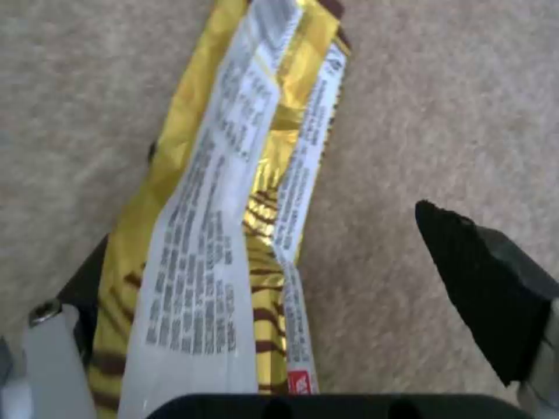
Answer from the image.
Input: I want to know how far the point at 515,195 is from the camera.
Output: Roughly 15.5 centimetres.
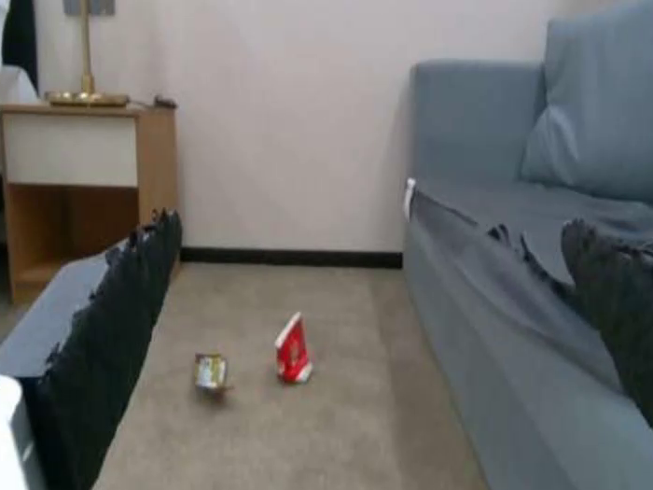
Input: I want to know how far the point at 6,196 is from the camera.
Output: Roughly 127.6 centimetres.
